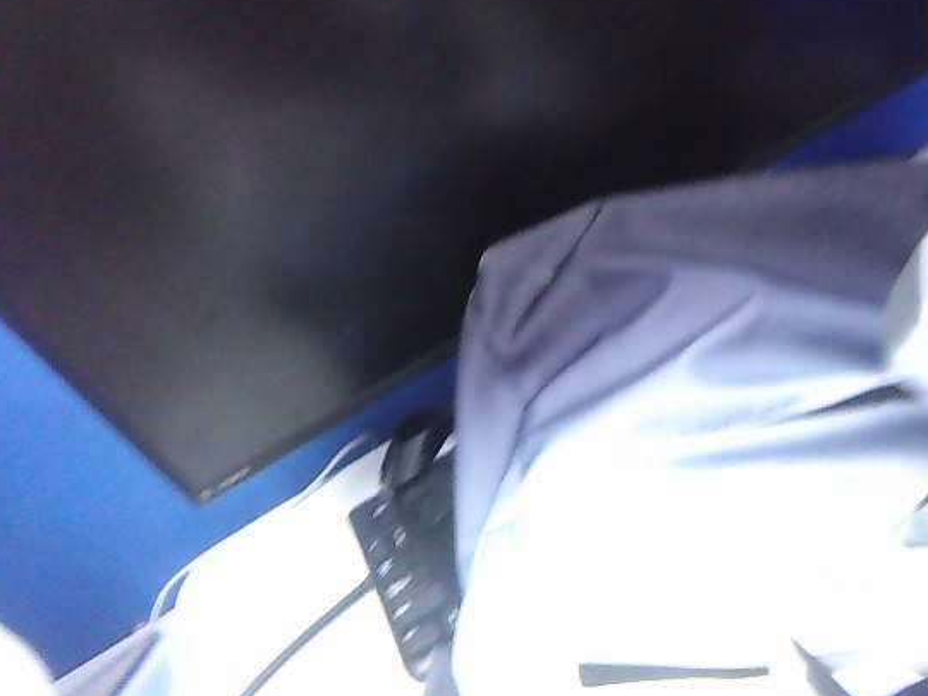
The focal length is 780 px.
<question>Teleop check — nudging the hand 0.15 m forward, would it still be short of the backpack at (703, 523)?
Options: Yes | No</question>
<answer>Yes</answer>
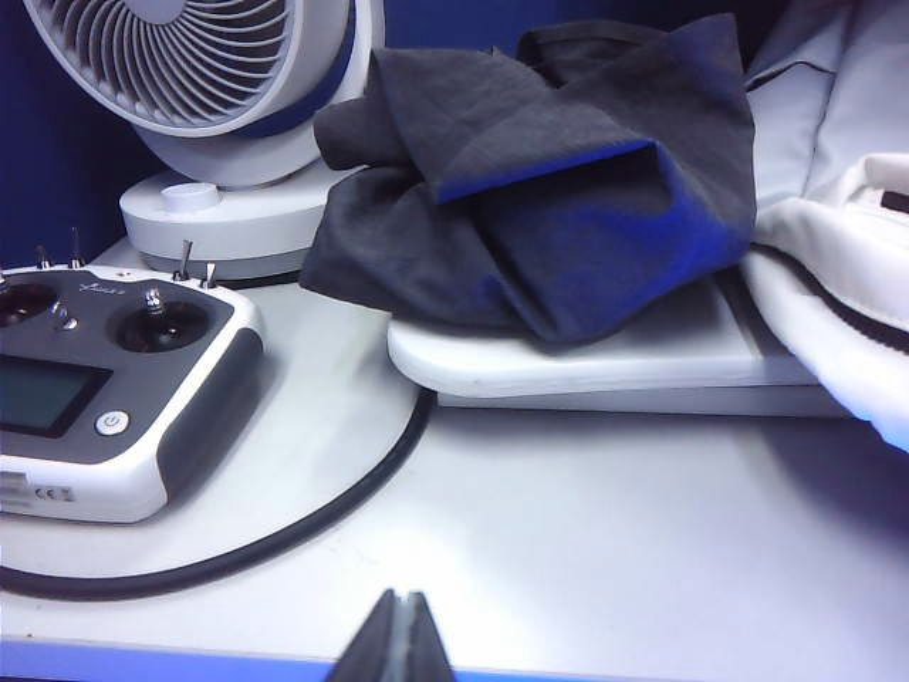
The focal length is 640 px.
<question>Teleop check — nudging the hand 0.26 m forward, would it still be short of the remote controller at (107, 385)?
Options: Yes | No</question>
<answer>No</answer>
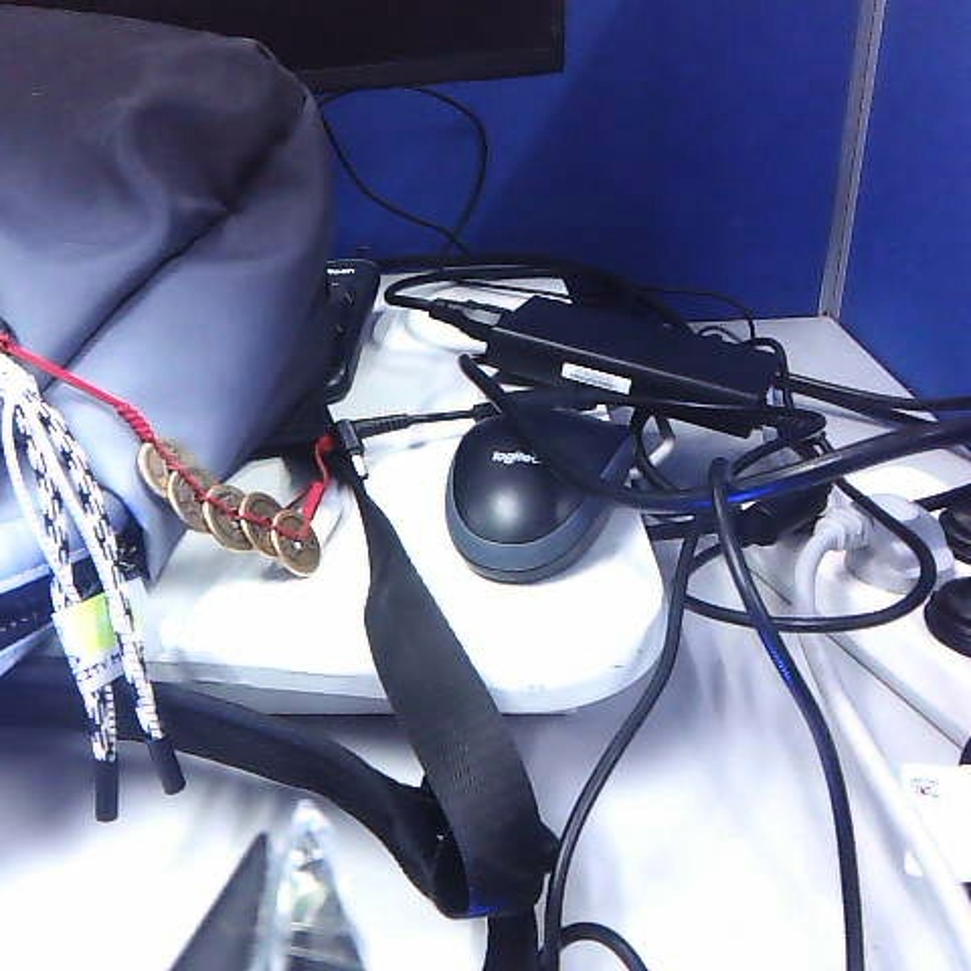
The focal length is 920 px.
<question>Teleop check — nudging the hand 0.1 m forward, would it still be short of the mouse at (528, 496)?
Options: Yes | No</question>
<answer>Yes</answer>
